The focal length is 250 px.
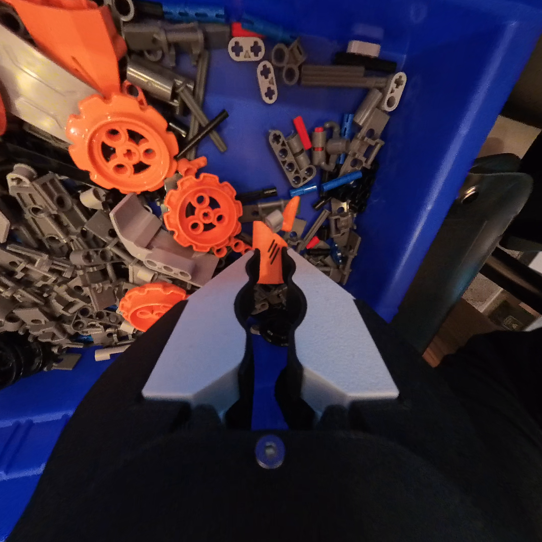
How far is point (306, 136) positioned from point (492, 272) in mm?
246

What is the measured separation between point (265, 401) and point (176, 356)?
11.1 cm

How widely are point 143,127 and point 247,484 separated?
118 mm

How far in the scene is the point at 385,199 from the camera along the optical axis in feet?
0.466

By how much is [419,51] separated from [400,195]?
0.063 meters

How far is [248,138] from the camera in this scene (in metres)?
0.130

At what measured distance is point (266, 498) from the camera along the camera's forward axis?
0.042m

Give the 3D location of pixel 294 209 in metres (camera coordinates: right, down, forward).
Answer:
(0.013, -0.035, 0.142)

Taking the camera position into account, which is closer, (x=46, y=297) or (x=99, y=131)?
(x=99, y=131)

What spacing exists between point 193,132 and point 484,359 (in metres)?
0.309

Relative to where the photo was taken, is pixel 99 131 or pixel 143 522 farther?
pixel 99 131

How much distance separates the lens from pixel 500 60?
0.296ft

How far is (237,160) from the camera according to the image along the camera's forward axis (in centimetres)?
13.5

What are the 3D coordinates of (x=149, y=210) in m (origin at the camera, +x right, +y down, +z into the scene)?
(-0.064, -0.032, 0.133)

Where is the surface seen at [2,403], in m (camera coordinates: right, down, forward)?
(-0.154, 0.076, 0.143)

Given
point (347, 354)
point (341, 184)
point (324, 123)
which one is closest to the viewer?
point (347, 354)

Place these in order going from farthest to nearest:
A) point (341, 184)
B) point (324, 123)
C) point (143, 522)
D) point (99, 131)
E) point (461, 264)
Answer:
point (461, 264) > point (341, 184) > point (324, 123) > point (99, 131) > point (143, 522)

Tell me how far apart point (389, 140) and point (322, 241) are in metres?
0.068

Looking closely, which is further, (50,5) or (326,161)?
(326,161)

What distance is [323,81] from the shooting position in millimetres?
119

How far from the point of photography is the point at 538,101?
5.36 inches

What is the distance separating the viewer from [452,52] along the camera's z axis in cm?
10.3

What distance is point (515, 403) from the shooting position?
0.662ft
